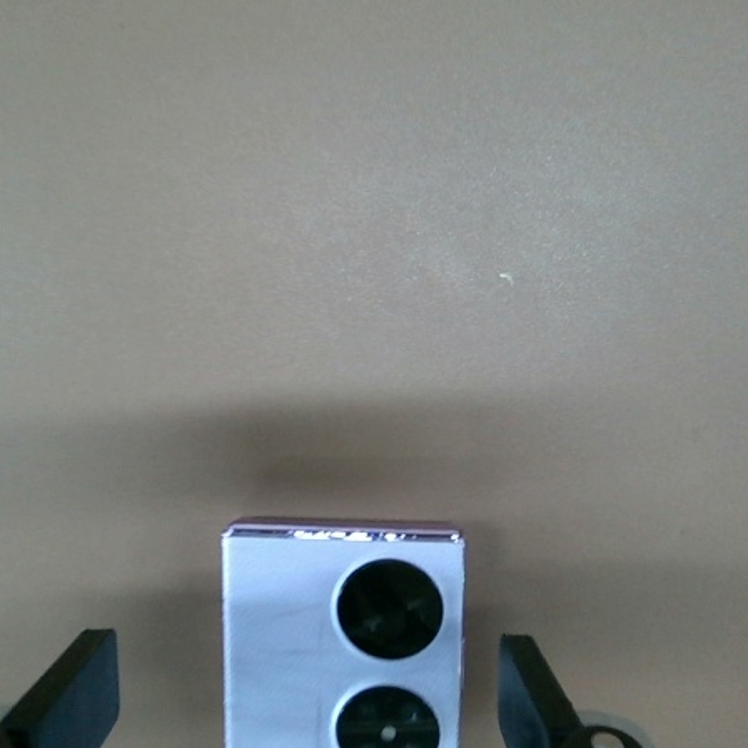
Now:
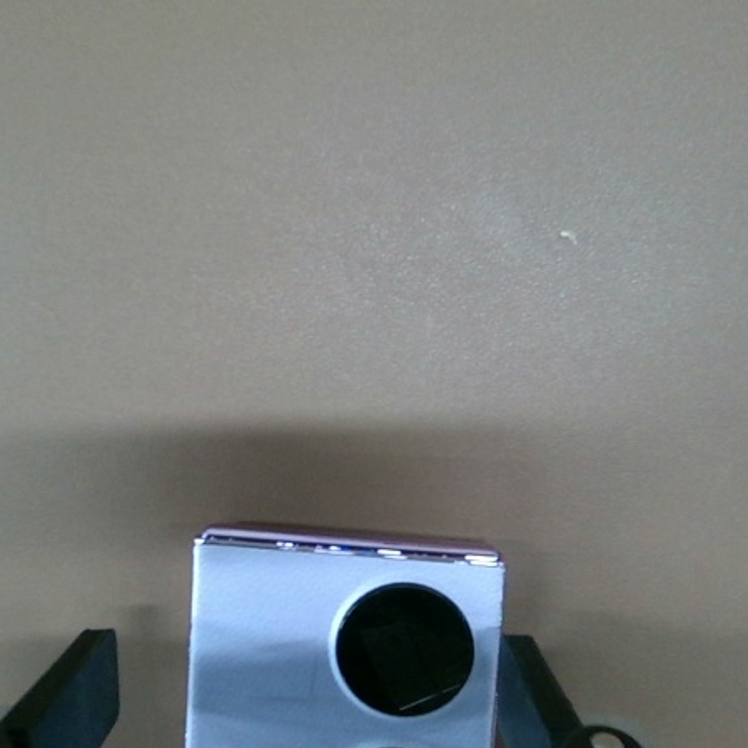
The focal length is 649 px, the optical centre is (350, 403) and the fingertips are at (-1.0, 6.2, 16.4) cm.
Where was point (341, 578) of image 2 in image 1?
[338, 558]
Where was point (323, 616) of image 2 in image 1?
[325, 587]
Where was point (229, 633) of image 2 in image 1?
[253, 604]
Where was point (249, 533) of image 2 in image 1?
[265, 526]
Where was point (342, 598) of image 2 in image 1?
[339, 573]
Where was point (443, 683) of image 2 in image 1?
[421, 631]
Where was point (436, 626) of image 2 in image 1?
[413, 588]
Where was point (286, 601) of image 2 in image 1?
[296, 578]
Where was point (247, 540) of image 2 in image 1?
[264, 531]
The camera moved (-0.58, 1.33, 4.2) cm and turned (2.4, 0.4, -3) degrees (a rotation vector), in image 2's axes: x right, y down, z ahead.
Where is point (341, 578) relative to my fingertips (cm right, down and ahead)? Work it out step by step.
Same point in image 1: (338, 558)
Lens distortion: small
Corrected for the turn = (338, 558) rotated by (-2.4, -0.4, 3) degrees = (324, 586)
Shift in x = 324 - 341 = -17 px
Pixels from centre = 324 - 350 = -26 px
Depth = (focal length * move right - pixels from centre * move ahead) / shift = (649 * (-0.58) - (-26) * 4.2) / (-17) = (-376.42 - (-109.2)) / (-17) = -267.22 / (-17) = 15.7 cm
Right of the camera = (x - centre x) * depth / focal length = (341 - 350) * 15.7 / 649 = -0.2 cm
Down from the camera = (y - centre y) * depth / focal length = (578 - 403) * 15.7 / 649 = 4.2 cm
From the fingertips = (right, down, depth) - fingertips = (-0.2, 4.2, 15.7) - (-1.0, 6.2, 16.4) = (0.8, -2.0, -0.7) cm
Between the fingers? no
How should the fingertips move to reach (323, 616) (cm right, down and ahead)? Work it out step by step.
Same point in image 1: (325, 587)
Lens distortion: small
Corrected for the turn = (325, 587) rotated by (-2.4, -0.4, 3) degrees = (310, 615)
Shift in x = 310 - 323 = -13 px
Pixels from centre = 310 - 350 = -40 px
Depth = (focal length * move right - pixels from centre * move ahead) / shift = (649 * (-0.58) - (-40) * 4.2) / (-13) = (-376.42 - (-168)) / (-13) = -208.42 / (-13) = 16.0 cm
Right of the camera = (x - centre x) * depth / focal length = (323 - 350) * 16.0 / 649 = -0.7 cm
Down from the camera = (y - centre y) * depth / focal length = (616 - 403) * 16.0 / 649 = 5.3 cm
From the fingertips = (right, down, depth) - fingertips = (-0.7, 5.3, 16.0) - (-1.0, 6.2, 16.4) = (0.3, -0.9, -0.4) cm
Between the fingers? yes
